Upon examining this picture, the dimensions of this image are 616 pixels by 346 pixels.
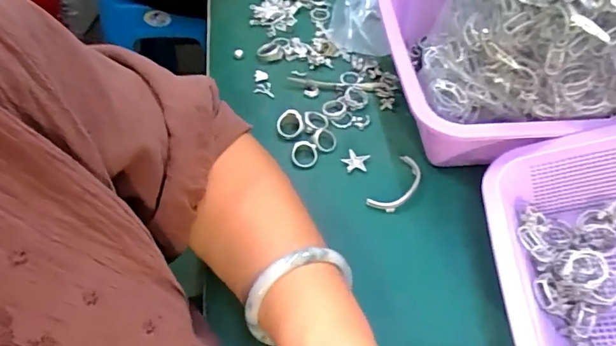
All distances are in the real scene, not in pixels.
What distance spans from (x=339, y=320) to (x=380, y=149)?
0.22 metres

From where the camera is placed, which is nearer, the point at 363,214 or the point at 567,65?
the point at 567,65

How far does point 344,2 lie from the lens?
20.48 inches

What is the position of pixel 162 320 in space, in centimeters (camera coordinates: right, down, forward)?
(-7.2, 7.3, 23.0)

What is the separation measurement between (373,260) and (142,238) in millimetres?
205

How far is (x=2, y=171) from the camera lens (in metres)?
0.19

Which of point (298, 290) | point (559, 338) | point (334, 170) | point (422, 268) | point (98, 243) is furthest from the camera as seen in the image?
point (334, 170)

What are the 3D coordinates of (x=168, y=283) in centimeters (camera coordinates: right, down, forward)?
(-7.7, 6.2, 25.8)

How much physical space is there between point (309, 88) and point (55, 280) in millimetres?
329

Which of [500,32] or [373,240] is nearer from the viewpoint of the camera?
[500,32]

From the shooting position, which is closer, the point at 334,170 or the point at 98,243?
the point at 98,243

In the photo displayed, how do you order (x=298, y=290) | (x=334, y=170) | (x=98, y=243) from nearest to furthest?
(x=98, y=243) < (x=298, y=290) < (x=334, y=170)

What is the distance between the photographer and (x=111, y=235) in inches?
8.78

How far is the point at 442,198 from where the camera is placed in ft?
1.34

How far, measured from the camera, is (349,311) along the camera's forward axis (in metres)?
0.25

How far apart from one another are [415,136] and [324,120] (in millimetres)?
87

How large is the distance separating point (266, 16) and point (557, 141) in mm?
342

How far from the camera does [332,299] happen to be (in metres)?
0.25

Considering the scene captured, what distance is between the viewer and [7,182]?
0.616 ft

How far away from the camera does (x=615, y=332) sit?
0.32m

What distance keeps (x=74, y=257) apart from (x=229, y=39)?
14.67 inches

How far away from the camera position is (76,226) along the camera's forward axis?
8.24 inches

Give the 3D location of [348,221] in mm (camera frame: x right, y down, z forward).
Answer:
(35, 42, 398)
